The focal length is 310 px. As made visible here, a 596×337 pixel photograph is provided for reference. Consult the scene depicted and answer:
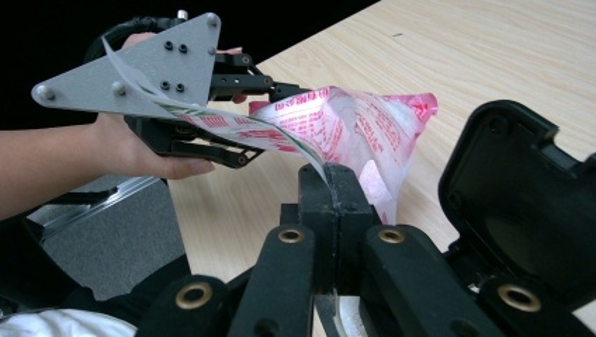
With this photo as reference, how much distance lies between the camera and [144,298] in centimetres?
38.7

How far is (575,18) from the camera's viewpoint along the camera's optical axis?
1.219 ft

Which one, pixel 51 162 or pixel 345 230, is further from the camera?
pixel 51 162

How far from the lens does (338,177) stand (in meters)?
0.10

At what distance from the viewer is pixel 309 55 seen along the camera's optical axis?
1.546ft

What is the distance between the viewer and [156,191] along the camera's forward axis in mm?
1294

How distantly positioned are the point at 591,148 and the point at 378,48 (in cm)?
27.0

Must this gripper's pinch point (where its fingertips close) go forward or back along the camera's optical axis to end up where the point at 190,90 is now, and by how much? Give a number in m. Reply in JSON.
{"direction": "forward", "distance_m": 0.044}

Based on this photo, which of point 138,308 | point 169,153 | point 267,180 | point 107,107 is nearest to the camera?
point 107,107

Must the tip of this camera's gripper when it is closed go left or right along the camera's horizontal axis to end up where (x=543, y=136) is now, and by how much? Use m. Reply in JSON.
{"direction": "right", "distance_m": 0.076}

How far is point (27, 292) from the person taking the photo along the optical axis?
13.90 inches

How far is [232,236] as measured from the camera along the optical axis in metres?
0.30

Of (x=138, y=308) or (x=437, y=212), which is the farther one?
(x=138, y=308)

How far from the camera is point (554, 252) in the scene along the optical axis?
11.4 centimetres

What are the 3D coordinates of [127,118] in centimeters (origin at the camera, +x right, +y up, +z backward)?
(-11.1, 3.2, -19.9)

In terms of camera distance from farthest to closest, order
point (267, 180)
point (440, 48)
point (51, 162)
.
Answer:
point (440, 48) → point (267, 180) → point (51, 162)

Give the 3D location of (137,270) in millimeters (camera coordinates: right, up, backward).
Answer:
(-568, -362, -1075)

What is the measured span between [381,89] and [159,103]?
0.985 feet

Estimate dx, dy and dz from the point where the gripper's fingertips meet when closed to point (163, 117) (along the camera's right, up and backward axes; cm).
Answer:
(-7.5, 3.2, -3.8)

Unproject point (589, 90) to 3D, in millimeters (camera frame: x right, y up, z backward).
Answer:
(290, 77, -301)

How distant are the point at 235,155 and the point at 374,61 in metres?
0.29

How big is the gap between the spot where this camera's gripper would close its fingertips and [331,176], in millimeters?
10

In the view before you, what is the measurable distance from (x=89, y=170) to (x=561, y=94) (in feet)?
1.48

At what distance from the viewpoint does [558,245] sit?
0.365ft

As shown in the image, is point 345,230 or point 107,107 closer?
point 345,230

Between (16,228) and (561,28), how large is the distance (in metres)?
0.66

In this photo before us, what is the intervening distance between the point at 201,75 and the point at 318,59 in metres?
0.33
